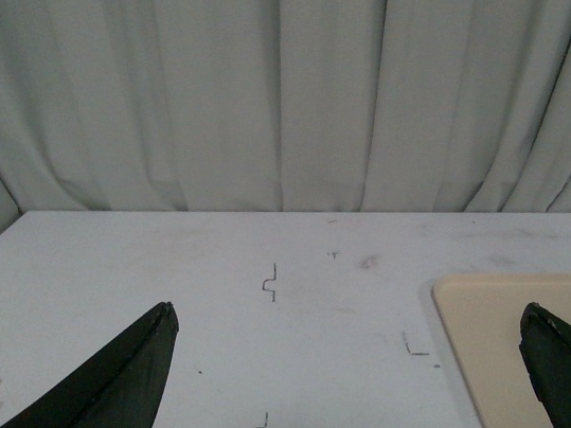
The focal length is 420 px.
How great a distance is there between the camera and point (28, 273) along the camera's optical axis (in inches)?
20.79

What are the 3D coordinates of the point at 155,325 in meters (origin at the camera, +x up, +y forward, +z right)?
(-0.023, 0.089, -0.027)

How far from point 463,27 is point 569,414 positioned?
481 millimetres

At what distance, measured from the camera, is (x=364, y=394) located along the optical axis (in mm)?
366

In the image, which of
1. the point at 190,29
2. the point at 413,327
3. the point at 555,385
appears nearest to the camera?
the point at 555,385

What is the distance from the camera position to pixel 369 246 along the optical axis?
56.0 centimetres

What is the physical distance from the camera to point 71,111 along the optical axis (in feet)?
1.80

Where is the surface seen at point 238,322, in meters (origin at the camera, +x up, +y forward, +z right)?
(-0.114, 0.446, -0.049)

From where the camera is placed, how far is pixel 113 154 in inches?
22.64

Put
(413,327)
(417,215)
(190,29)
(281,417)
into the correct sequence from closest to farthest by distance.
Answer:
(281,417), (413,327), (190,29), (417,215)

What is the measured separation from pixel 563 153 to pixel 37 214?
0.76 metres

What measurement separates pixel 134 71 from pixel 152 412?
0.50m

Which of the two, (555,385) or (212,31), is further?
(212,31)

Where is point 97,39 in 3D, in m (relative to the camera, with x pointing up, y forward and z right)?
(0.197, 0.485, -0.212)

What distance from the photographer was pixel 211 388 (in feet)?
1.24

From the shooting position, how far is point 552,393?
86 mm

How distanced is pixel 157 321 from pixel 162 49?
0.47 m

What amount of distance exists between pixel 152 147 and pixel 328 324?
1.100 ft

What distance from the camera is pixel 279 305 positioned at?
1.531 ft

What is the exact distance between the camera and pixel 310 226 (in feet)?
1.99

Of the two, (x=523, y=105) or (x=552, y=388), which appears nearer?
(x=552, y=388)

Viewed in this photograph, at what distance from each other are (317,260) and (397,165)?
0.563 ft

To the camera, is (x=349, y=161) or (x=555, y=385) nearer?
(x=555, y=385)
